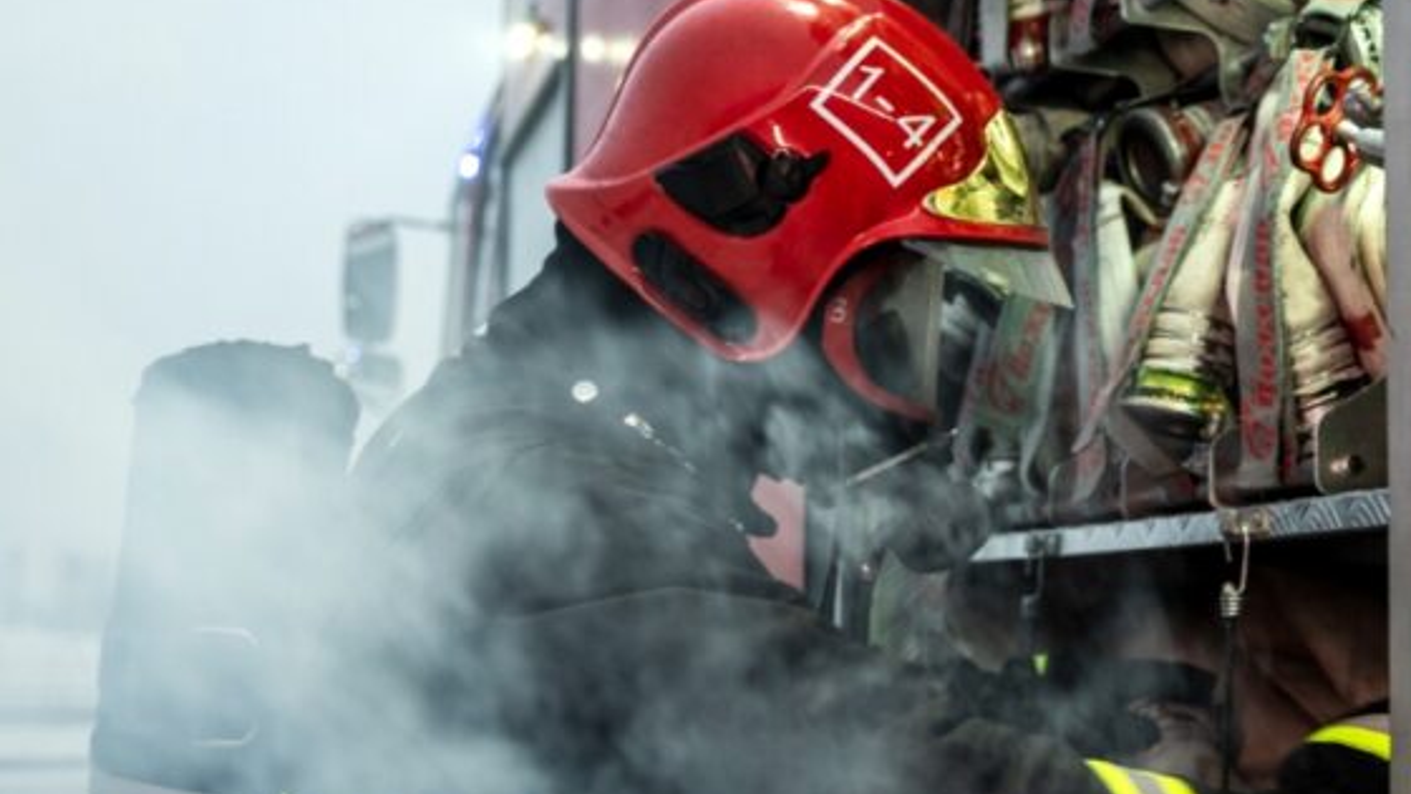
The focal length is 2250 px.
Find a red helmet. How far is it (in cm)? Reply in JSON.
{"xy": [794, 160], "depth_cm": 152.1}
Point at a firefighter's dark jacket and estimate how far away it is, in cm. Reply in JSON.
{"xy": [731, 679], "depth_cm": 124.0}
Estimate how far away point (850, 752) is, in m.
1.236
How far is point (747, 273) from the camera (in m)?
1.533
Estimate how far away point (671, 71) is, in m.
1.563
